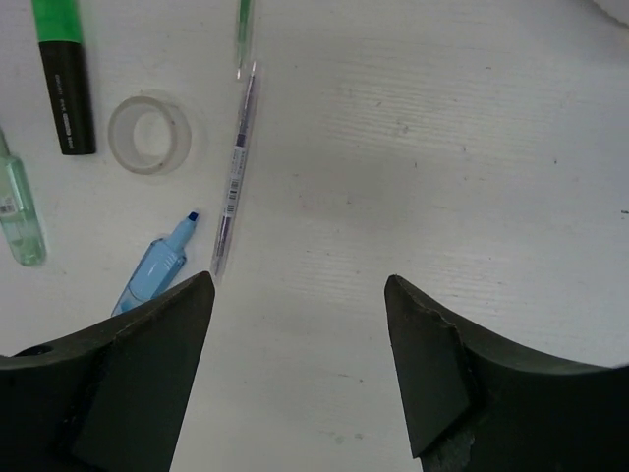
- Work out how far pixel <280, 394> is from the camera's viewpoint. Measure in centimetres. No need to be exact. Tell me briefly.
- Around 30 centimetres.
- How far does pixel <368, 458> lie from the point of view of this shot, in centimetres? No need to be exact. Answer in a sentence.
- That's 30 centimetres.
- Tell me how far into the scene pixel <317, 172> sits, measured from the camera. Measure in centimetres. No need to be exact. Tell me briefly.
- About 25 centimetres from the camera.
- What is the true 3D distance from pixel <322, 18> to pixel <99, 351>, in centimetres? No need to be exact. Tell me briefly.
- Best guess: 23 centimetres.
- Report the depth value at pixel <99, 351>. Measure in centimetres. No need to be exact. Tell me briefly.
- Roughly 7 centimetres.
- distance pixel <317, 172> and pixel <224, 172>
Measure in centimetres. No need to be exact. Tell me briefly.
- Roughly 7 centimetres.
- depth from camera for pixel <367, 217>
Measure in centimetres. No need to be exact. Tell me briefly.
- 26 centimetres.
- I need to know if pixel <322, 18> is closer than 9.8 centimetres to the camera. (yes/no)
- no
